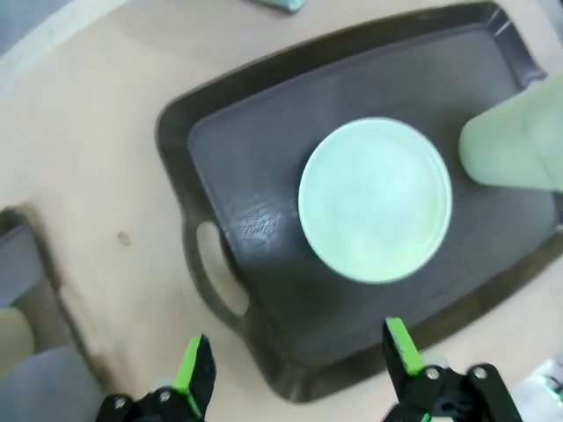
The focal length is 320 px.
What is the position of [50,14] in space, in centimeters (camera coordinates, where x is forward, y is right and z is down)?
(22.6, -24.1, -21.6)

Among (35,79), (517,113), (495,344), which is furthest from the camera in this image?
(495,344)

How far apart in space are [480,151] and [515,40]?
213 millimetres

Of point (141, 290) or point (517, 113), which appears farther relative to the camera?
point (141, 290)

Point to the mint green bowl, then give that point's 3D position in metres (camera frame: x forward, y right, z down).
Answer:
(376, 199), at (0.254, 0.081, -0.015)

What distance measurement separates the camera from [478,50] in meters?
0.276

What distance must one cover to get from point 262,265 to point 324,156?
104mm

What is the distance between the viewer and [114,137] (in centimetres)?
25.0

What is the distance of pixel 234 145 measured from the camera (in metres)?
0.258

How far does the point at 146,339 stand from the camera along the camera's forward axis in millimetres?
267

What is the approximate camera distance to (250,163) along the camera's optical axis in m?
0.260

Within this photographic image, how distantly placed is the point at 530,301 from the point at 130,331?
1.600ft

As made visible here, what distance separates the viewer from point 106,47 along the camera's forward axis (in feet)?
0.791

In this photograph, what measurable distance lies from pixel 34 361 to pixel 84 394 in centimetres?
6.7

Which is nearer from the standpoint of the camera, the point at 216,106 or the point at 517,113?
the point at 517,113

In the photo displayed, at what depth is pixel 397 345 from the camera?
0.108 metres

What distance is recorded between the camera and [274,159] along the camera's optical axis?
10.31 inches

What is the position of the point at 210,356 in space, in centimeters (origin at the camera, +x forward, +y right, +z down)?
(12.0, -2.7, 5.7)
